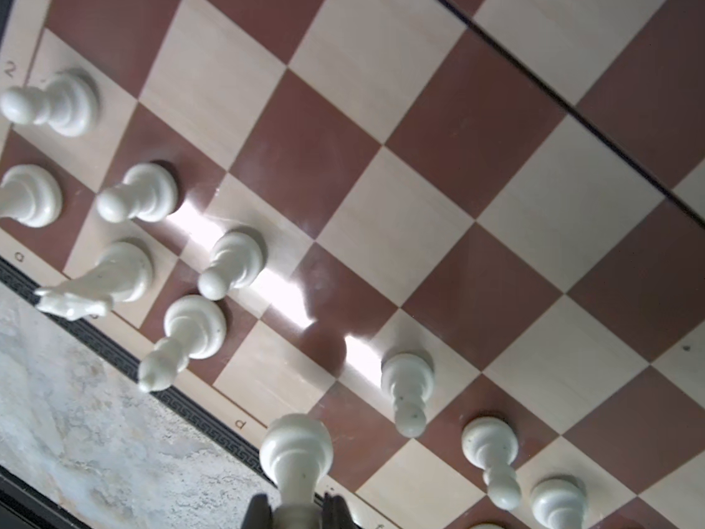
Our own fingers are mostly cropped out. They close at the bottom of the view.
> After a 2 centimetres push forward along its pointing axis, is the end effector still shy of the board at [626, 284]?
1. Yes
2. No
1. Yes
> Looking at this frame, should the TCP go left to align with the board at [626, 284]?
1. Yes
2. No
2. No
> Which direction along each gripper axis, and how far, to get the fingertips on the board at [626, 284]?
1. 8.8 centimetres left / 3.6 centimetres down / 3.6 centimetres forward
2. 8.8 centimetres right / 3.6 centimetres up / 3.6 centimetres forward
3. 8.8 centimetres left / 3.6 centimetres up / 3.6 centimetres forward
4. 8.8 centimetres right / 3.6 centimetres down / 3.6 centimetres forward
2. 8.8 centimetres right / 3.6 centimetres up / 3.6 centimetres forward
